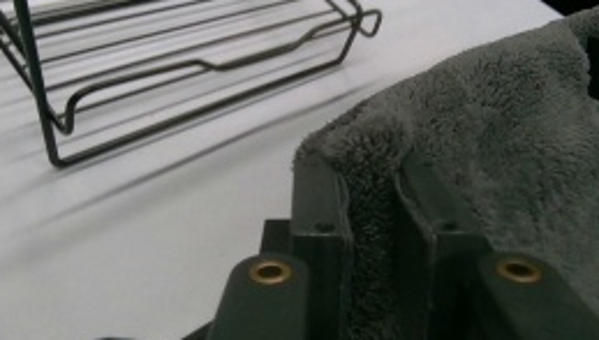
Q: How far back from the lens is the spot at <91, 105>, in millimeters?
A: 267mm
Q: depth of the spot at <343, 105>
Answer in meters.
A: 0.319m
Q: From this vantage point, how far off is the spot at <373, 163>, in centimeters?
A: 9.5cm
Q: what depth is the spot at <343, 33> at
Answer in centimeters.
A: 37.4cm
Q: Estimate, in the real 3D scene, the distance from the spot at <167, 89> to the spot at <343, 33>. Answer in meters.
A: 0.149m
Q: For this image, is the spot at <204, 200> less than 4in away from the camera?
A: no
